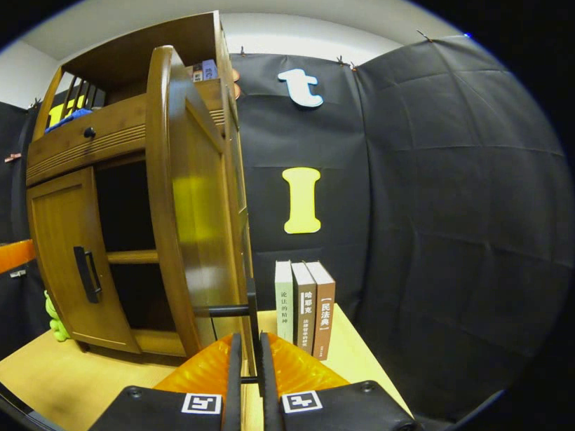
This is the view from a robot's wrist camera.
Is the surface at (385, 270) in excess of 62 cm from the lens? Answer yes or no.
Answer: yes
The surface at (140, 390) is how far from the camera in centimetres?
Answer: It's about 4.7 cm away.
Need depth of the surface at (137, 120) from the camera. (Unit: centimetres)
Answer: 32.0 cm or so.
Verify: the surface at (179, 268) has smaller depth from the camera than the surface at (298, 371). Answer yes or no.
Answer: no
Please compute the straight-line distance between the surface at (179, 268) and the surface at (186, 386). (Unit: centimetres)
Answer: Around 8.7 cm.
Where along the depth axis is the surface at (96, 196), counting from the camera in centimetres?
Answer: The surface at (96, 196) sits about 32.5 cm away.
Tell me how far into the scene the surface at (186, 386) sits, measured from the camera. (Unit: centimetres)
Answer: That's 6.2 cm.
